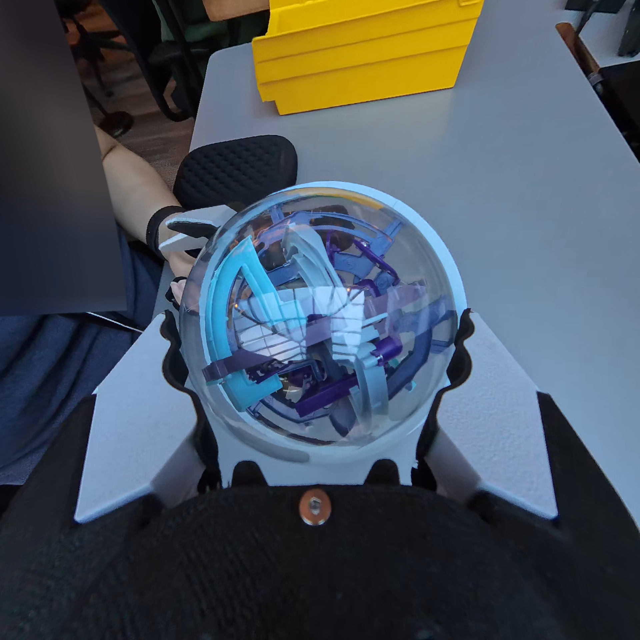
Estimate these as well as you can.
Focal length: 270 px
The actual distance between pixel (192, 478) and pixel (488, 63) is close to 24 in.
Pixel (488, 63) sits 16 in from the camera.
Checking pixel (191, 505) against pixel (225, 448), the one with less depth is pixel (191, 505).
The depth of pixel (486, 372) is 3 in.
